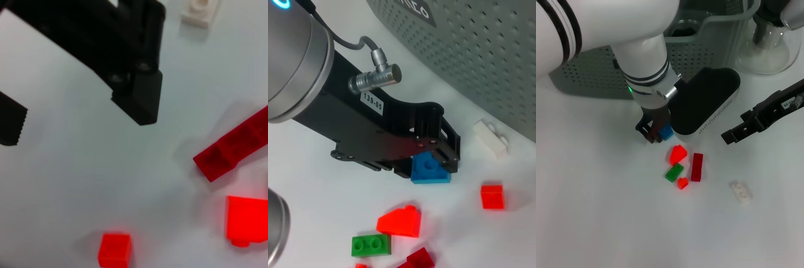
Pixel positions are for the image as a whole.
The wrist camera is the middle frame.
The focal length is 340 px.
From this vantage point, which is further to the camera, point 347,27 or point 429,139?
point 347,27

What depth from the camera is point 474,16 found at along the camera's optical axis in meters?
0.185

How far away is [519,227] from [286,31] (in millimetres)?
204

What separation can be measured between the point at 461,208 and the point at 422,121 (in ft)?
0.307

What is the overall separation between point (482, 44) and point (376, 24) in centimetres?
22.7

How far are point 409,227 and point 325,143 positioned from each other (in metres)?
0.136

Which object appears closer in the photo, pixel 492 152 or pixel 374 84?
pixel 374 84

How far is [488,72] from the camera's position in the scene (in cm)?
22.5

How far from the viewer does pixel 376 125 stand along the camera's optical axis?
193 millimetres

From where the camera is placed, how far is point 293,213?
32.8cm

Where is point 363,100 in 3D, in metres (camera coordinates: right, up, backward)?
(-0.021, 0.018, -0.185)

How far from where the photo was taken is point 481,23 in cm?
18.6

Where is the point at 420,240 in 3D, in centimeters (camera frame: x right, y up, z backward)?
(1.5, -8.6, -27.2)

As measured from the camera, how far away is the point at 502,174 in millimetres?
270

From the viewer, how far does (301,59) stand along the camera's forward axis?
149 millimetres

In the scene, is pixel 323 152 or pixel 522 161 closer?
pixel 522 161

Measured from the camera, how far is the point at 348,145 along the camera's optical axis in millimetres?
220
